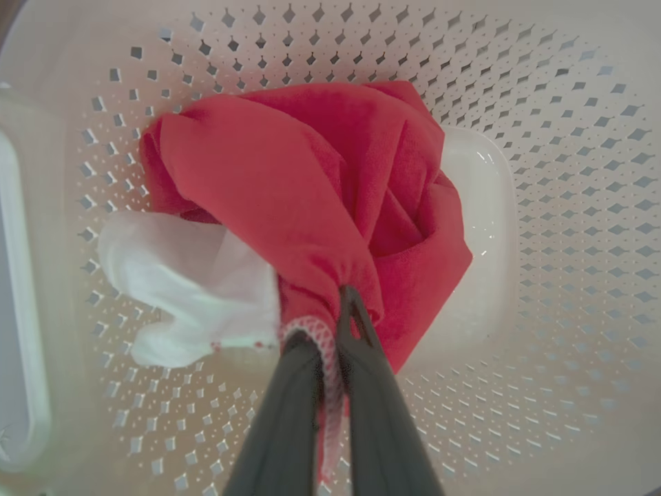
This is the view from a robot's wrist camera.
Is a perforated cream basket visible? Yes or no? -> Yes
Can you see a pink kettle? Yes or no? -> No
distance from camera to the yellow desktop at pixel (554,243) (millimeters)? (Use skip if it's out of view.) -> skip
